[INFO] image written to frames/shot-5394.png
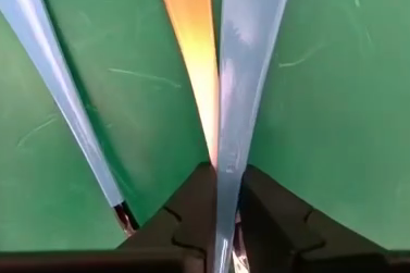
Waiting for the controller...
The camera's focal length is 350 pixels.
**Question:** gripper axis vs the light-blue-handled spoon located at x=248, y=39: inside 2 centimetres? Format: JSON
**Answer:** {"answer": false}

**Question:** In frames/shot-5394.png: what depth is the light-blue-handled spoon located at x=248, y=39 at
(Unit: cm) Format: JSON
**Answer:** {"answer_cm": 9.7}

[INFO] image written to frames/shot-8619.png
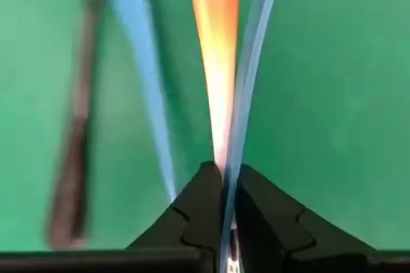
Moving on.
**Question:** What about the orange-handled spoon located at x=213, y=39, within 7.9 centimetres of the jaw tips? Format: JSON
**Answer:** {"answer": true}

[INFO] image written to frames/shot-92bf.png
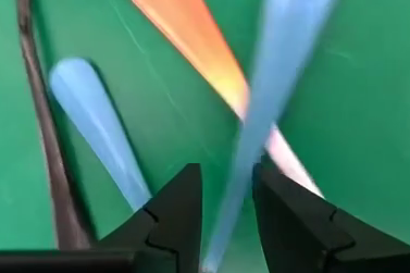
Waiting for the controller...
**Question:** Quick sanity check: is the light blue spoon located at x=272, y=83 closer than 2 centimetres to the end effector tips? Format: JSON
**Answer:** {"answer": false}

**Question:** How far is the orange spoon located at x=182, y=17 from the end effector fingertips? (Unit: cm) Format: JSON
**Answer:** {"answer_cm": 5.5}

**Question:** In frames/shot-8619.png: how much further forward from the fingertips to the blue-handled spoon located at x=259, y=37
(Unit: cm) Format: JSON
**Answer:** {"answer_cm": 4.0}

